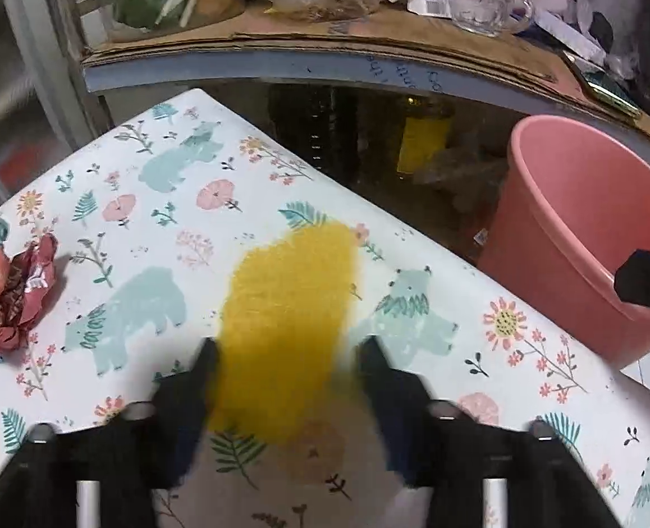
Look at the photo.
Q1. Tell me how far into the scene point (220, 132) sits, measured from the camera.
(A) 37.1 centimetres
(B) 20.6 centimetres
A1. B

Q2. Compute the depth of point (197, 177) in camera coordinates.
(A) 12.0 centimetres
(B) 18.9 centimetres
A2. B

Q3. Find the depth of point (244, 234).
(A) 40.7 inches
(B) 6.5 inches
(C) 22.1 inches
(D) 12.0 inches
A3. B

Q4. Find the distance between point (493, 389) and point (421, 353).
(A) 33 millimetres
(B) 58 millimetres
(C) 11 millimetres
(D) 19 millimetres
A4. A

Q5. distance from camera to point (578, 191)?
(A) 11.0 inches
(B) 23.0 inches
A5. A

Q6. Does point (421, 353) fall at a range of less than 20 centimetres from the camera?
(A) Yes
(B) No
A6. A

